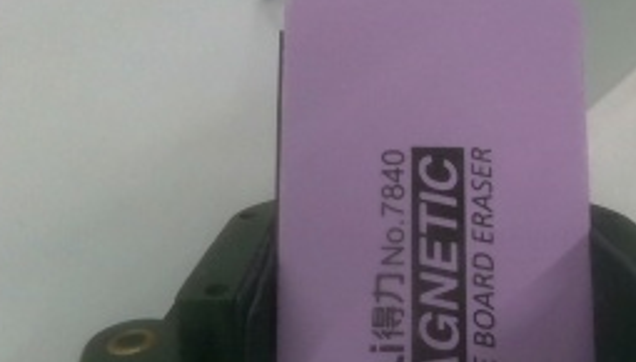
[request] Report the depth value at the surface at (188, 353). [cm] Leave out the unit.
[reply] 7.3
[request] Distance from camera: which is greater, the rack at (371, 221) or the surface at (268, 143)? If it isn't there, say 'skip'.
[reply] skip
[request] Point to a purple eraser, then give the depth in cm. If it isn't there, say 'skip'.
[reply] (437, 255), 8.2 cm
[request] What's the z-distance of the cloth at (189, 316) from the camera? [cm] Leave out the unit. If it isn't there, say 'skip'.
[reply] skip
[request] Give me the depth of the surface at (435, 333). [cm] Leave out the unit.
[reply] 8.0
